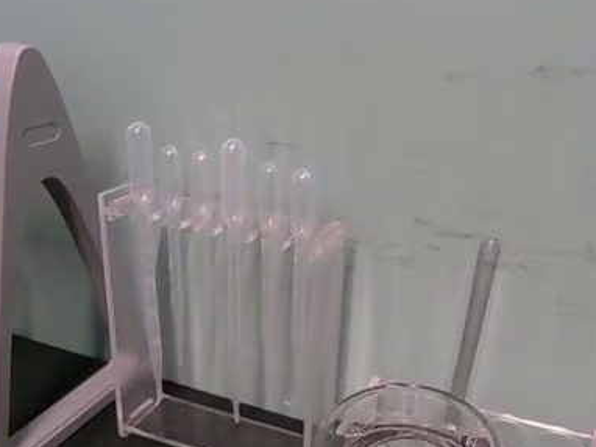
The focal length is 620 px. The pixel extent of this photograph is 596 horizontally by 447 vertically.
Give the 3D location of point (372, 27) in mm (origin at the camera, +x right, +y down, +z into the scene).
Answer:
(45, -116, 371)

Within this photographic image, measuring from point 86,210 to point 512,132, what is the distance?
0.291 metres

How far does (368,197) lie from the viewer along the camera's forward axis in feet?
1.330

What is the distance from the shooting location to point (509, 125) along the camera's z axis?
351mm

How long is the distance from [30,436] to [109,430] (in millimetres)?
53

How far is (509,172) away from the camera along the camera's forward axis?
0.359 metres

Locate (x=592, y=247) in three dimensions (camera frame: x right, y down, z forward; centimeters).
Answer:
(17.6, 1.4, 34.9)

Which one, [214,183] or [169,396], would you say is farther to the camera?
[169,396]

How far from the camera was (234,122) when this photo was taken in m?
0.434

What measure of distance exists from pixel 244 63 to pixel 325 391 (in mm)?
244

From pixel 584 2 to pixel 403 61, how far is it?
0.105 m

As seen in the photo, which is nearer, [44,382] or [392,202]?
[392,202]

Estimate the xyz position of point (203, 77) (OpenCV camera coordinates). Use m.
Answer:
(-0.062, -0.098, 0.434)

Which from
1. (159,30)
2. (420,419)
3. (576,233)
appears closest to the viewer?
(420,419)

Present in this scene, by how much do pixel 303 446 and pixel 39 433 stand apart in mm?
185

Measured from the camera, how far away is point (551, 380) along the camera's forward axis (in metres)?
0.386

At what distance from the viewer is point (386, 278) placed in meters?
0.418

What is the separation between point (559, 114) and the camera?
0.337 m

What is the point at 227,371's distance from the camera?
50.1 centimetres

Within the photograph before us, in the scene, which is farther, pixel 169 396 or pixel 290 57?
pixel 169 396

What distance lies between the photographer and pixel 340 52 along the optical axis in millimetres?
384

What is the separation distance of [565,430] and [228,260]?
0.263 meters

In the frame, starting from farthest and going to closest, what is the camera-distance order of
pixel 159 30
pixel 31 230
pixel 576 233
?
pixel 31 230 > pixel 159 30 > pixel 576 233
